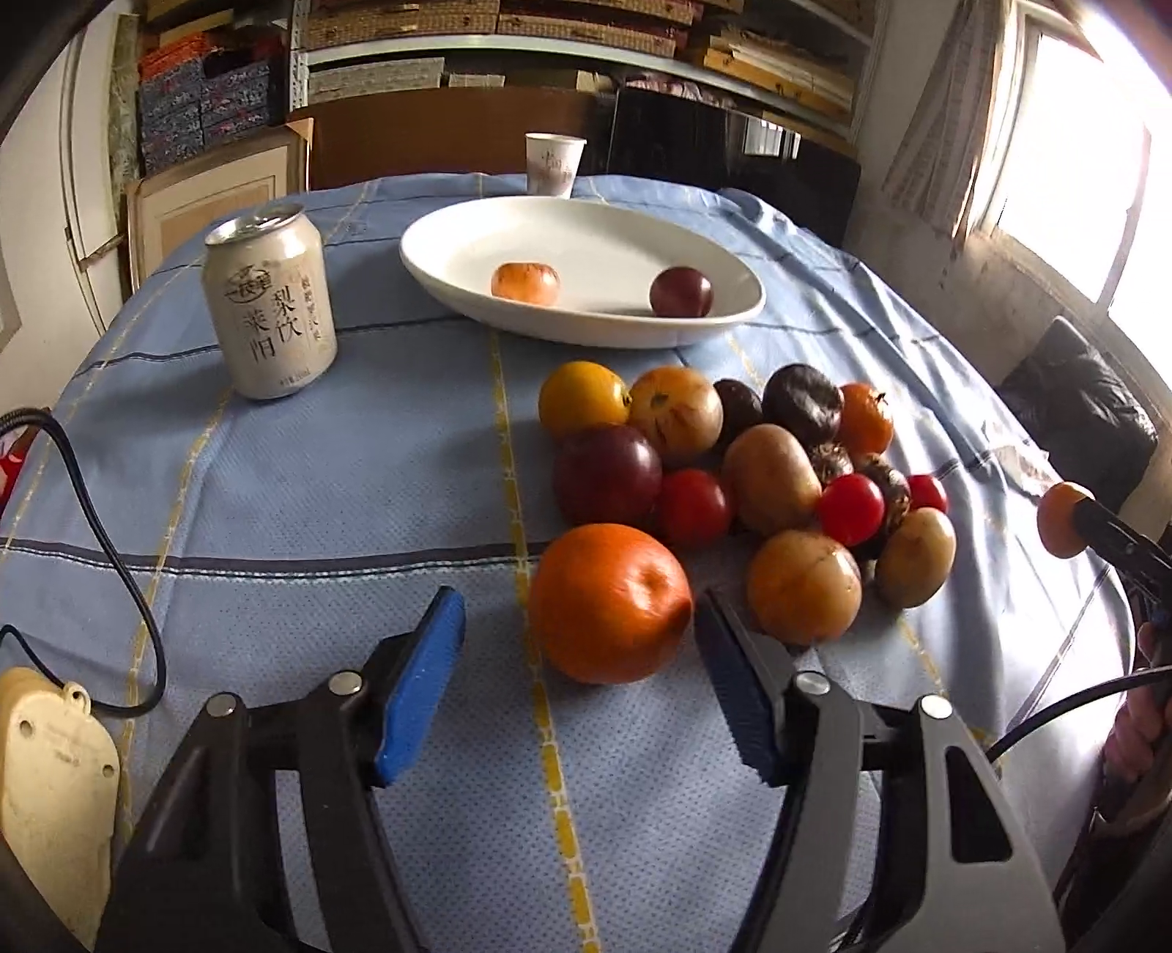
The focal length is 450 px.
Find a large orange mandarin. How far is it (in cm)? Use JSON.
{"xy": [608, 594], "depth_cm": 10.8}
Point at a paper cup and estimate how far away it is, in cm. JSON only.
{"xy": [551, 157], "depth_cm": 42.1}
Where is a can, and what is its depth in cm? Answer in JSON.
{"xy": [266, 289], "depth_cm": 14.9}
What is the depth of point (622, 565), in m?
0.11
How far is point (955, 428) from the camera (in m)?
0.27
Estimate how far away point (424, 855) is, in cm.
8.6
